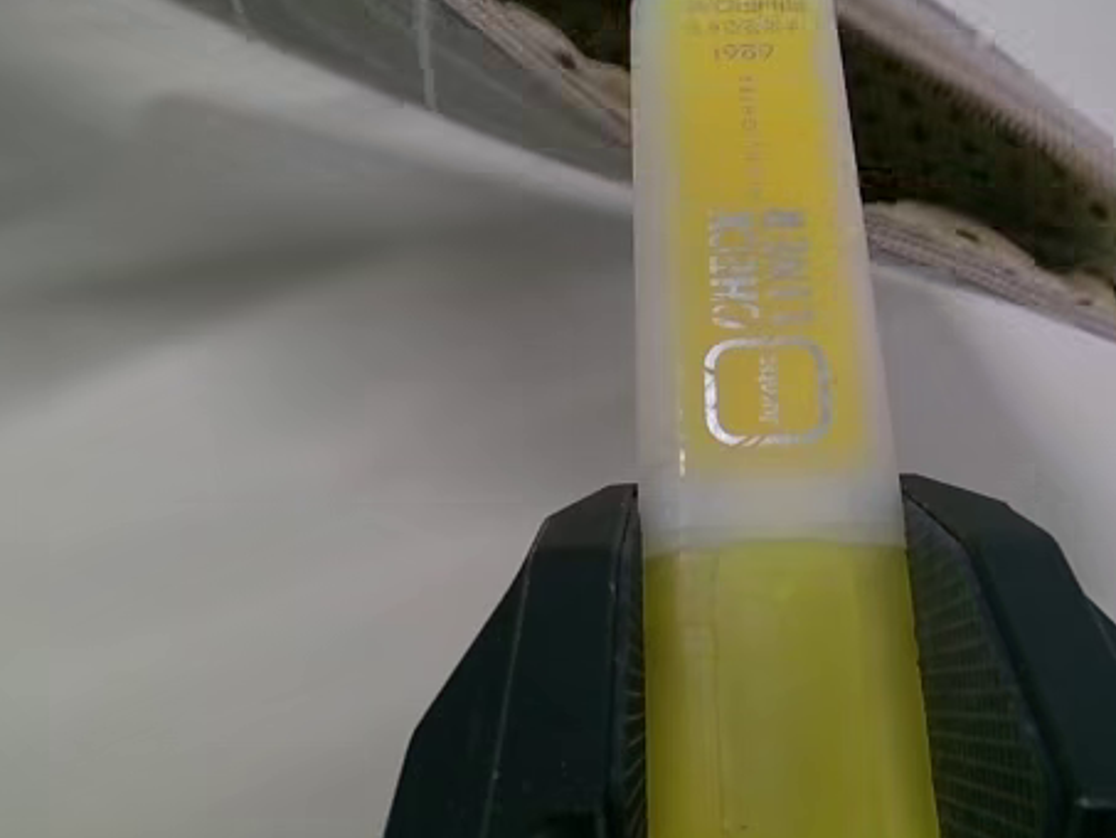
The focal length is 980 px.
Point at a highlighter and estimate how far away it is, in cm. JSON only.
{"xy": [792, 819], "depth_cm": 7.8}
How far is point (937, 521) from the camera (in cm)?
8.2
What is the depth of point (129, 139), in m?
0.213
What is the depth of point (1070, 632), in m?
0.066
